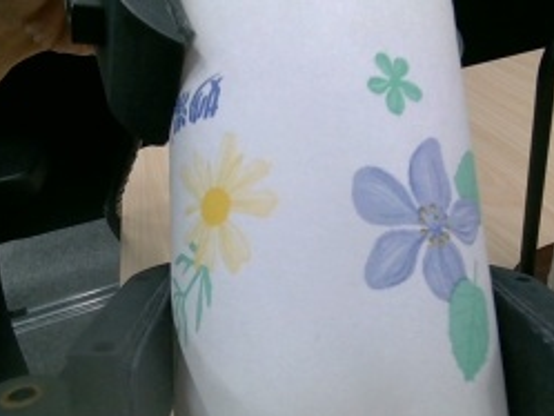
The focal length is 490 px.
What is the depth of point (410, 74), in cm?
6.1
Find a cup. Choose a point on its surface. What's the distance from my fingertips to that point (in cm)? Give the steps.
Where the fingertips would meet: at (324, 294), depth ≈ 11.2 cm
Cup: at (328, 268), depth ≈ 5.7 cm
Ahead = object depth - fingertip depth = 5.7 - 11.2 = -5.5 cm
Right of the fingertips ≈ -0.4 cm
Down from the fingertips ≈ -0.6 cm
Distance = √(ahead² + right² + down²) = √((-5.5)² + (-0.4)² + (-0.6)²) = 5.5 cm
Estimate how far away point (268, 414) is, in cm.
5.8
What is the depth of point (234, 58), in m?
0.062
